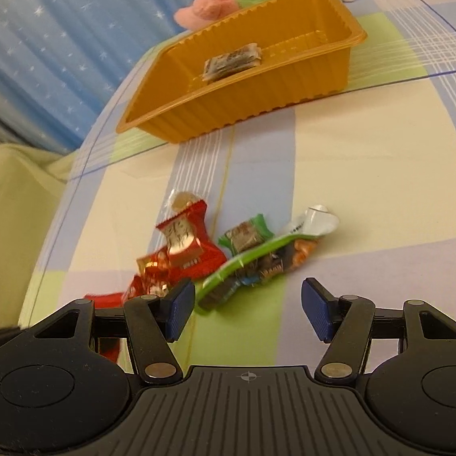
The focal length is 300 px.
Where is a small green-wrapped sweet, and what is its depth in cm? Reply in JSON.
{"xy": [247, 235], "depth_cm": 22.7}
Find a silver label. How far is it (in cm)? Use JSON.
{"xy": [184, 241], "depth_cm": 23.3}
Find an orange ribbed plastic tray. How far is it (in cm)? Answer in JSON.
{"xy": [249, 102], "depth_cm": 29.0}
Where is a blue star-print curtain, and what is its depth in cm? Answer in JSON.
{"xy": [28, 34], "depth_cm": 68.4}
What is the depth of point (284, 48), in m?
0.37
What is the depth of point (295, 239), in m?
0.19
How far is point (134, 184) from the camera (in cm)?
36.4
